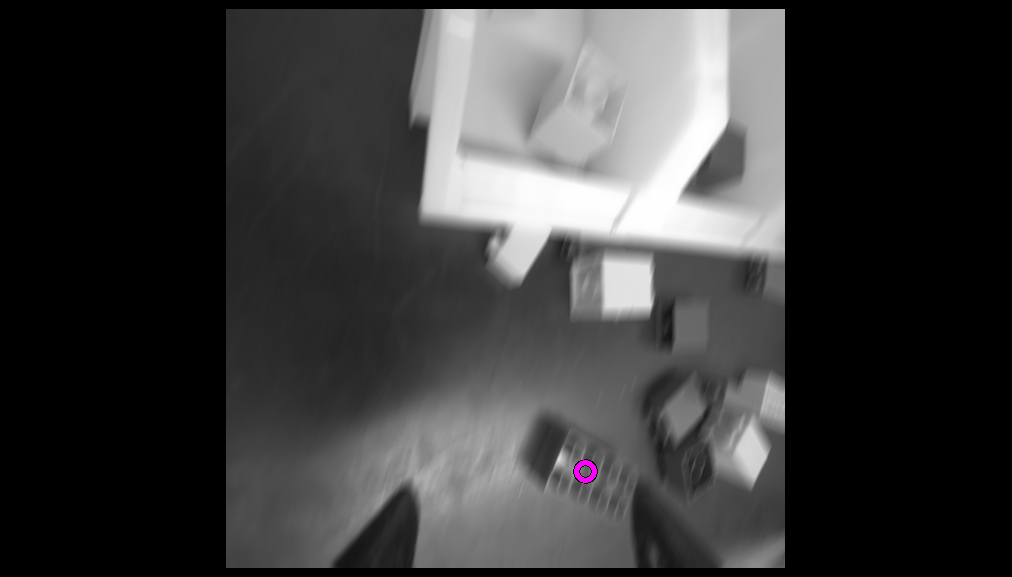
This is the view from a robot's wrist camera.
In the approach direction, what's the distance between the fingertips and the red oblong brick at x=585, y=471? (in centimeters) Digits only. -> 6.3
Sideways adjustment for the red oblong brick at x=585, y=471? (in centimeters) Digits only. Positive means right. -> 3.7
